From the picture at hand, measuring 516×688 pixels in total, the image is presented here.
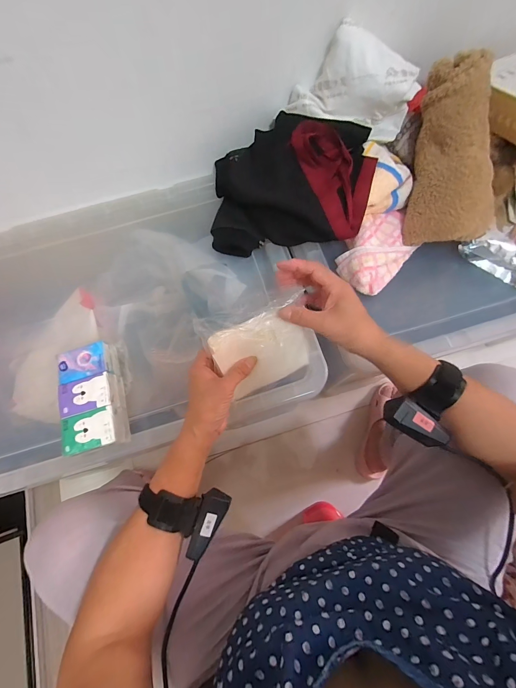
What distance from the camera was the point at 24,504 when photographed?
2.235 feet

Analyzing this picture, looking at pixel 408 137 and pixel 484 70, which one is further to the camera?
pixel 408 137

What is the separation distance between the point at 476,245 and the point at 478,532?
1.453ft

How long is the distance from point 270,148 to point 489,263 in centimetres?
42.5

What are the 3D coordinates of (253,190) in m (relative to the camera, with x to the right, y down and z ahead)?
(-0.007, -0.274, 0.537)

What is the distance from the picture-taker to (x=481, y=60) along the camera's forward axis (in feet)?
1.44

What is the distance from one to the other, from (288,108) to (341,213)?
0.681 ft

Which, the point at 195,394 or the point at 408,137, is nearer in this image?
the point at 195,394

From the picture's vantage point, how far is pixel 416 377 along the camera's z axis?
1.096 ft

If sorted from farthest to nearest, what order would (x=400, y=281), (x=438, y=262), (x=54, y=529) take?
1. (x=400, y=281)
2. (x=438, y=262)
3. (x=54, y=529)

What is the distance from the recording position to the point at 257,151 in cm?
50.9

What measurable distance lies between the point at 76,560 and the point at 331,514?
60.1cm

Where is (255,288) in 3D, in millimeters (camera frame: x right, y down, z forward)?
(-4, -99, 540)

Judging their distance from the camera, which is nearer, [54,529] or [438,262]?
[54,529]

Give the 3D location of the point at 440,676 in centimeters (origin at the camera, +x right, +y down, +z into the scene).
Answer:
(12.2, 22.3, 20.1)

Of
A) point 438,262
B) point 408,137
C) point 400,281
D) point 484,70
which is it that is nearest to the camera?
point 484,70

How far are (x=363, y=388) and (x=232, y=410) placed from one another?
45.6 cm

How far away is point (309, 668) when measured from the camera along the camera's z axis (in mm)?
227

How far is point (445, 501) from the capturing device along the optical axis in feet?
1.32

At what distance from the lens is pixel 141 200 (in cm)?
60.8

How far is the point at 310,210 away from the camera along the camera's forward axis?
51.3cm

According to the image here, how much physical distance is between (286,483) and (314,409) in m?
0.21

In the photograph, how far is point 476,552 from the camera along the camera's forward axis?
379mm
